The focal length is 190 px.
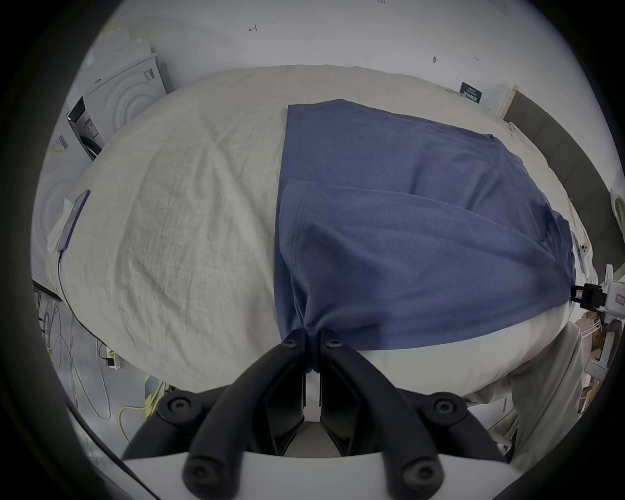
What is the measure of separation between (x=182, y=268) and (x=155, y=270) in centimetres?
3.5

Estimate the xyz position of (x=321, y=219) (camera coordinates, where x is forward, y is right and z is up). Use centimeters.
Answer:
(15.1, 0.7, 2.6)

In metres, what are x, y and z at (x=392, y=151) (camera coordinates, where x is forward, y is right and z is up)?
(0.199, 0.100, 0.126)

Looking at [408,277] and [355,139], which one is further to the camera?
[355,139]

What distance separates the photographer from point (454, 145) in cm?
22.1

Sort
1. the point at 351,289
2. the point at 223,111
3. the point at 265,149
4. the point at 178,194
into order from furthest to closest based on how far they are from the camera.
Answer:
the point at 223,111 → the point at 265,149 → the point at 178,194 → the point at 351,289

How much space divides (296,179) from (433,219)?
0.456ft

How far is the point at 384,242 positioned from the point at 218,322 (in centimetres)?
14.3

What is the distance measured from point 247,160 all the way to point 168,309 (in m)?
0.175

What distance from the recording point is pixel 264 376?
0.199 ft

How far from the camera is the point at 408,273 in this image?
0.134 meters

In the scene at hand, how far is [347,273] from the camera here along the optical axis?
0.137 meters

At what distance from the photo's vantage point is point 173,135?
24.0 centimetres

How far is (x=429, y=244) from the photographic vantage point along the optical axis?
14.1 cm

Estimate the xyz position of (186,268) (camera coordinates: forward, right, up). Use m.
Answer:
(0.134, -0.109, -0.015)

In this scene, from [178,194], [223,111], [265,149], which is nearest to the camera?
[178,194]

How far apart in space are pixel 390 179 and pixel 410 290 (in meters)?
0.116

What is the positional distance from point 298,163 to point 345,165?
0.051m

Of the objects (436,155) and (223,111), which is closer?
(436,155)

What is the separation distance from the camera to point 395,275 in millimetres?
135

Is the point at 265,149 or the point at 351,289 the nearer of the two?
the point at 351,289

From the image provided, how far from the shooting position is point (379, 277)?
135mm

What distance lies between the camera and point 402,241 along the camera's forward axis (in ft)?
0.467
